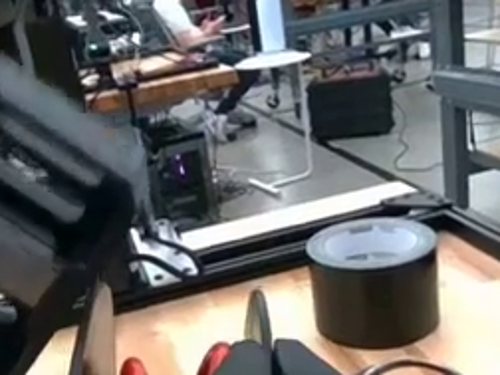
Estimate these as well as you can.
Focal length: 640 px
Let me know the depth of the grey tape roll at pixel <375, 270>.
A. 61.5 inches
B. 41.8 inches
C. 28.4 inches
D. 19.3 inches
D
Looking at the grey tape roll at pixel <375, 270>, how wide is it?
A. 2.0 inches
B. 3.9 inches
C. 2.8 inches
B
